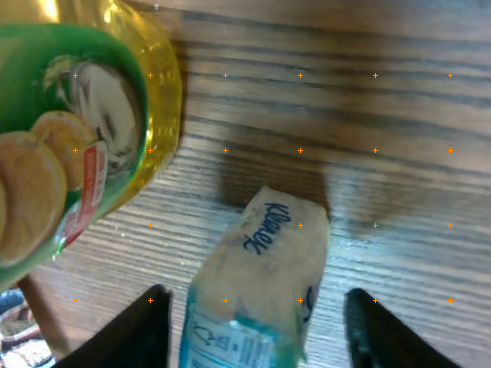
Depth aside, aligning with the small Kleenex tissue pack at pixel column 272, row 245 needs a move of 2 millimeters to the right and 21 millimeters up.
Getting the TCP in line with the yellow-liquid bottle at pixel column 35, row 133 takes 38 millimeters to the left and 56 millimeters up.
